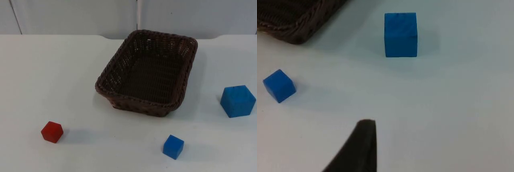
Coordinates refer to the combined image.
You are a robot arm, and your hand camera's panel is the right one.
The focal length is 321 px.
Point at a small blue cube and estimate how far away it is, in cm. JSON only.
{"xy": [279, 85], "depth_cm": 44.5}
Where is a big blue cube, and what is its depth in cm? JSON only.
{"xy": [401, 35], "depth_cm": 46.8}
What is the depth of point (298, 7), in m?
0.568
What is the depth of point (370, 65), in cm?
49.7
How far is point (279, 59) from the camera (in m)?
0.510
